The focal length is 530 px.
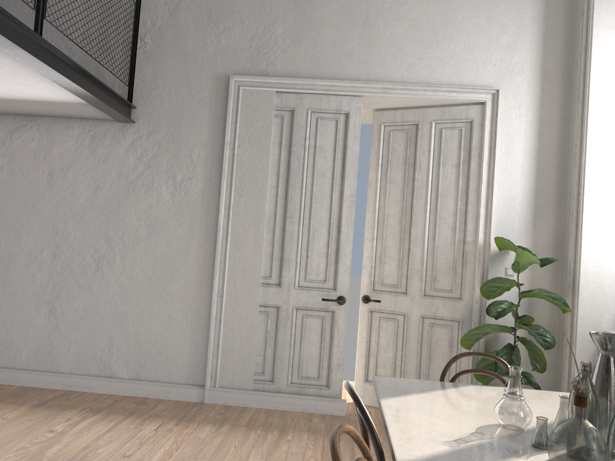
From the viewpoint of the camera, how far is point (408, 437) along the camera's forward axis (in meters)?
1.74

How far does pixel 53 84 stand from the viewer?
12.7 feet

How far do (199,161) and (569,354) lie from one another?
3.52 m

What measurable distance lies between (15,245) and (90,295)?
844 mm

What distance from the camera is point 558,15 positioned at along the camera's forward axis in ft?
15.3

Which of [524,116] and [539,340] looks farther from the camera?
[524,116]

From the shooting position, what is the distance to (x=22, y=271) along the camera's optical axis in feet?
16.0

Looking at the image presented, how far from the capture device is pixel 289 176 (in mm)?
4781

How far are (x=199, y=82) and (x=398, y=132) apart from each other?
1901 millimetres

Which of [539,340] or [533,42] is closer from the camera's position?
[539,340]

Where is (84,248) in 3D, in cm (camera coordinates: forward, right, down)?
(484, -203, 12)

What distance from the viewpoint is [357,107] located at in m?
4.77

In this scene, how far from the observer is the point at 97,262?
4.83 meters

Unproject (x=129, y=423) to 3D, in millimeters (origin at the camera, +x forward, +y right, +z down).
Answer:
(4007, -1340, 1418)

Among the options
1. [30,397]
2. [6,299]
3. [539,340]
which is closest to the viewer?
[539,340]

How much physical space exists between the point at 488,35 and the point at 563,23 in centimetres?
65

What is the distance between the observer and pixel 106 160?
487 cm

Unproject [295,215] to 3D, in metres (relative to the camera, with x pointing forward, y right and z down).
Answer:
(4.76, -0.11, -0.17)

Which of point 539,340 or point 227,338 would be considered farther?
point 227,338

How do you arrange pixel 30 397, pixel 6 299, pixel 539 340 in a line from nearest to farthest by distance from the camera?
1. pixel 539 340
2. pixel 30 397
3. pixel 6 299

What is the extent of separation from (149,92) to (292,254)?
199cm

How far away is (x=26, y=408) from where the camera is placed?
4180 millimetres

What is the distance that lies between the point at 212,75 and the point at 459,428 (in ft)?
12.8
